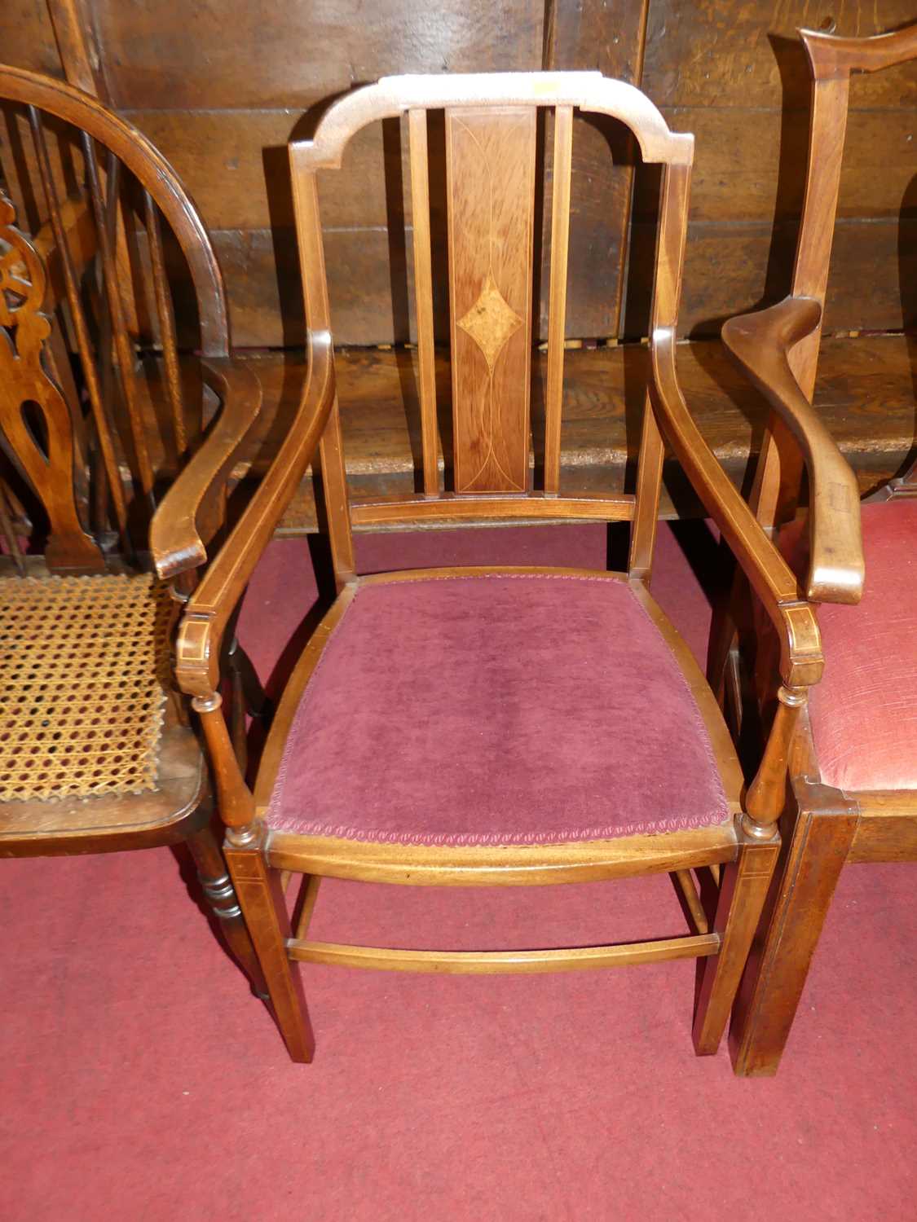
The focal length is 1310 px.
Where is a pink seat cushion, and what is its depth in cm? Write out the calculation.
Position in the image: (495, 721)
Edges: (293, 721), (697, 718)
Apparent size = √((697 - 293)² + (721 - 718)²) = 404 px
True size ≈ 41.6 cm
Distance = focal length × true size / apparent size = 1310 × 41.6 / 404 = 134.9 cm
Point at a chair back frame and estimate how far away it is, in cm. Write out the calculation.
Position in the image: (491, 292)
Edges: (488, 520), (495, 76)
Apparent size = √((495 - 488)² + (520 - 76)²) = 444 px
True size ≈ 49.8 cm
Distance = focal length × true size / apparent size = 1310 × 49.8 / 444 = 146.9 cm
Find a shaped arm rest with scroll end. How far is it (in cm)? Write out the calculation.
Position in the image: (252, 529)
Edges: (182, 687), (329, 335)
Apparent size = √((329 - 182)² + (687 - 335)²) = 381 px
True size ≈ 36.2 cm
Distance = focal length × true size / apparent size = 1310 × 36.2 / 381 = 124.5 cm
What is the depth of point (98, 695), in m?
1.430
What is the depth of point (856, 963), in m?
1.663
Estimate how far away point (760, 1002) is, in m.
1.421
